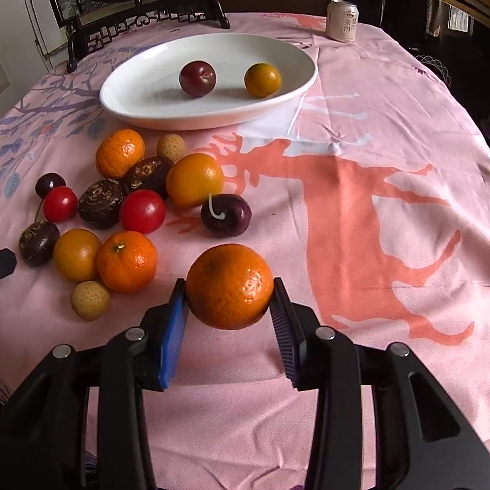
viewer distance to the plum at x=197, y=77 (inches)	9
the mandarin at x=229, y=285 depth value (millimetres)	100
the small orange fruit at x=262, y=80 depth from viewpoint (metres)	0.23
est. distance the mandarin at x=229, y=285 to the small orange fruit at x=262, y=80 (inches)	8
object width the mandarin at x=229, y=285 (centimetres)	4
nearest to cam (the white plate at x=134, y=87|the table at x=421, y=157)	table
